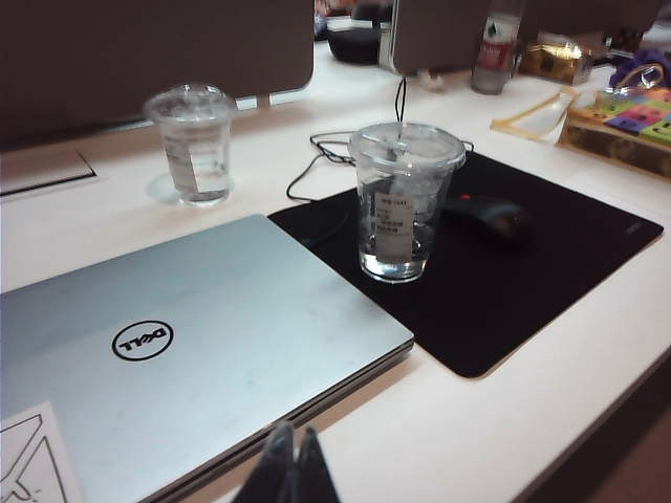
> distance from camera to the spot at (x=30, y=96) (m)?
~0.624 m
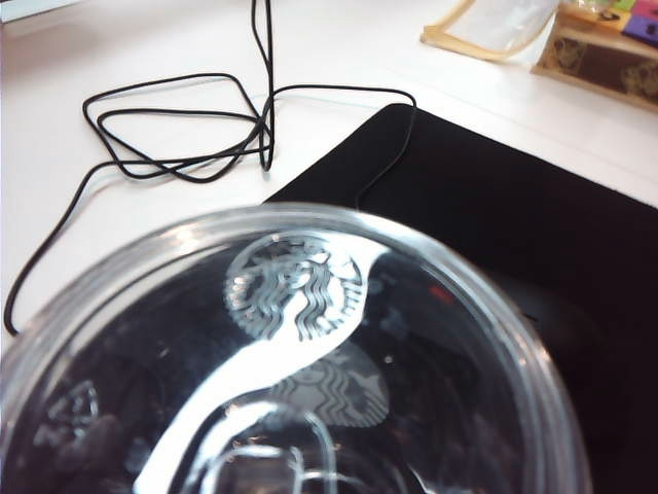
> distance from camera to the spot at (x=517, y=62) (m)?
~0.456 m
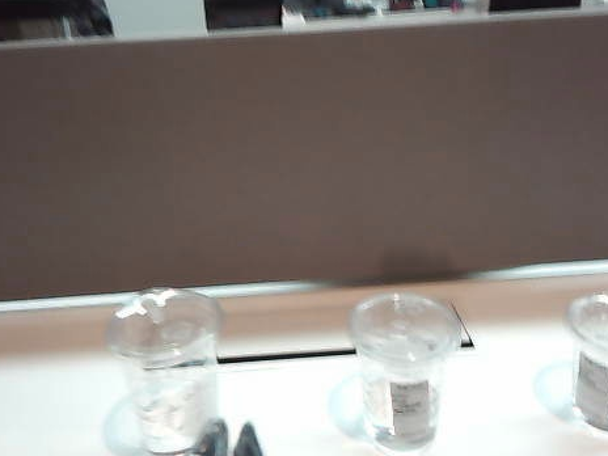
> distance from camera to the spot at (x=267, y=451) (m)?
~0.563 m
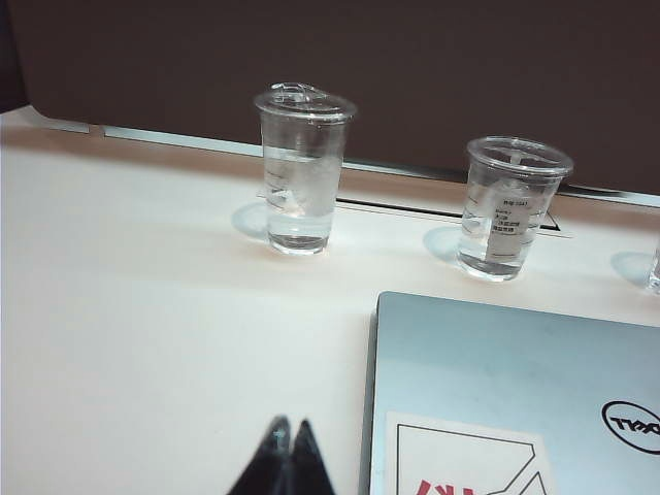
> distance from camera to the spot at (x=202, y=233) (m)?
~0.503 m
